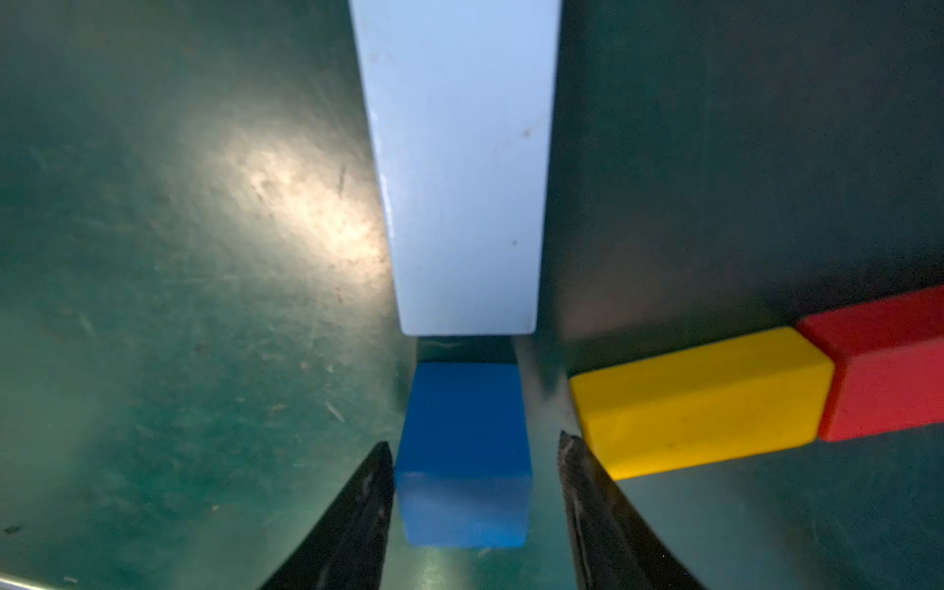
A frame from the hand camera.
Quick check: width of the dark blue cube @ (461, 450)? ~2.9 cm
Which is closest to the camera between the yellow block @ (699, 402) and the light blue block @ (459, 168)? the light blue block
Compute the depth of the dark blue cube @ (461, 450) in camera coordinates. ~7.4 cm
